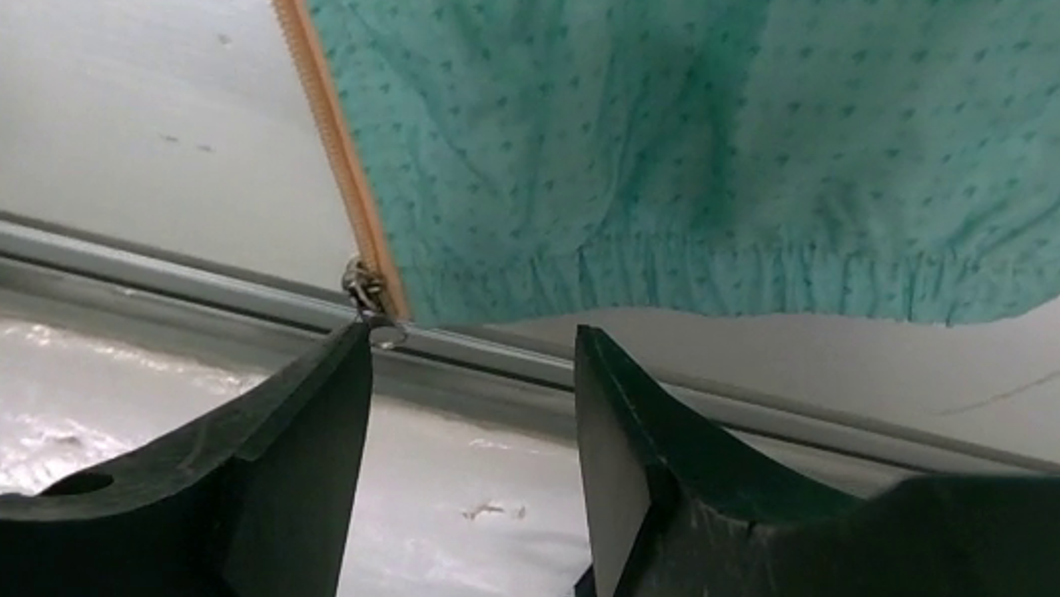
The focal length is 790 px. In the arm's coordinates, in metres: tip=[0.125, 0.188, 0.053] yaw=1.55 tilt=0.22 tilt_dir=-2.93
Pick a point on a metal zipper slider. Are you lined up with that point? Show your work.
Metal zipper slider: pixel (365, 293)
Going straight down, the gripper lands at: (484, 235)
Gap right in the image ≈ -0.030 m
Gap up in the image ≈ -0.022 m
Image right, in the arm's axes = (cos(yaw), sin(yaw)) = (cos(1.55), sin(1.55)) = (0.021, 1.000)
Image up, in the arm's axes = (-sin(yaw), cos(yaw)) = (-1.000, 0.021)
Move = gap right * image right + gap up * image up = -0.030 * (0.021, 1.000) + (-0.022) * (-1.000, 0.021) = (0.021, -0.030) m
New position = tip + move = (0.125, 0.188) + (0.021, -0.030) = (0.146, 0.158) m
Distance to move = sqrt(0.021^2 + (-0.030)^2) = 0.037 m
Lined up (within 0.02 m)? 0.037 >= 0.02, so no
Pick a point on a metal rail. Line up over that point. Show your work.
Metal rail: pixel (83, 243)
Going straight down, the gripper lands at: (484, 235)
Gap right in the image ≈ -0.099 m
Gap up in the image ≈ -0.010 m
Image right, in the arm's axes = (cos(yaw), sin(yaw)) = (cos(1.55), sin(1.55)) = (0.021, 1.000)
Image up, in the arm's axes = (-sin(yaw), cos(yaw)) = (-1.000, 0.021)
Move = gap right * image right + gap up * image up = -0.099 * (0.021, 1.000) + (-0.010) * (-1.000, 0.021) = (0.008, -0.099) m
New position = tip + move = (0.125, 0.188) + (0.008, -0.099) = (0.133, 0.089) m
Distance to move = sqrt(0.008^2 + (-0.099)^2) = 0.099 m
Lined up to begin with (within 0.02 m)? 0.099 >= 0.02, so no
